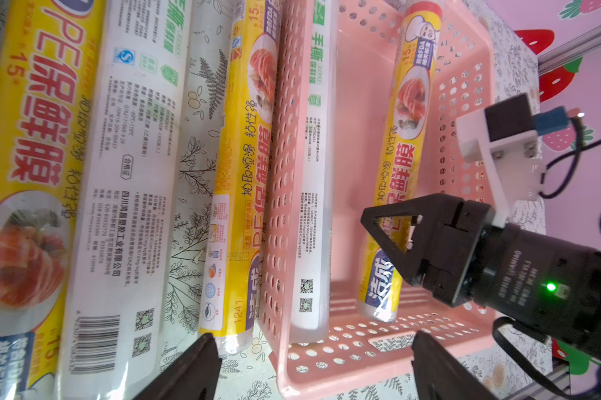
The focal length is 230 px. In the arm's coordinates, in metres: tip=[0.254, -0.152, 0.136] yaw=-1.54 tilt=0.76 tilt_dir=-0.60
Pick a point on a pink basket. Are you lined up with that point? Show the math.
Pink basket: at (321, 369)
Where the gripper would land if it went straight down: (283, 312)
Offset right in the image ≈ 0.032 m
Offset up in the image ≈ -0.041 m
Image right, in the arm's axes = (cos(yaw), sin(yaw)) = (cos(-1.54), sin(-1.54)) = (0.031, -1.000)
Image up, in the arm's axes = (-sin(yaw), cos(yaw)) = (1.000, 0.031)
Move = offset right * image right + offset up * image up = 0.032 * (0.031, -1.000) + (-0.041) * (1.000, 0.031) = (-0.040, -0.033) m
Goal = tip + move = (0.254, -0.152) + (-0.040, -0.033) = (0.214, -0.185) m
Distance to move = sqrt((-0.040)^2 + (-0.033)^2) = 0.052 m
Lined up (within 0.02 m)? 0.052 >= 0.02, so no
